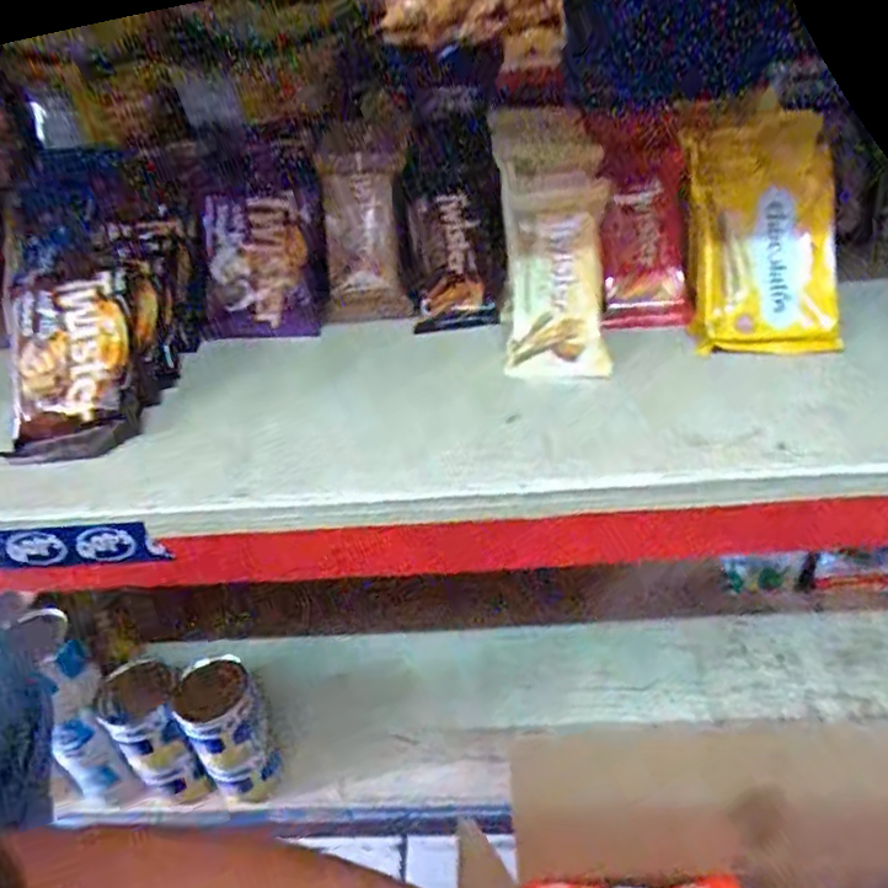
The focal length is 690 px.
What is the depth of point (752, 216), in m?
0.50
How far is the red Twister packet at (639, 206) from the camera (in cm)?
55.0
